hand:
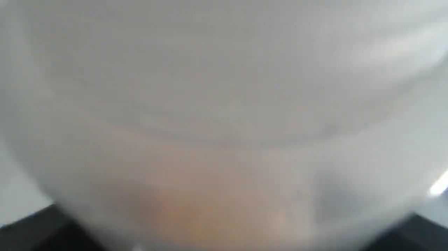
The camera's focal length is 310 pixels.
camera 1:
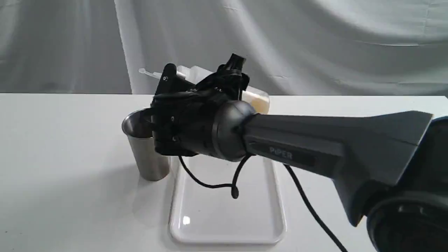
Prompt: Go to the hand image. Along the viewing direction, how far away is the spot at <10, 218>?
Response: about 19.9 cm

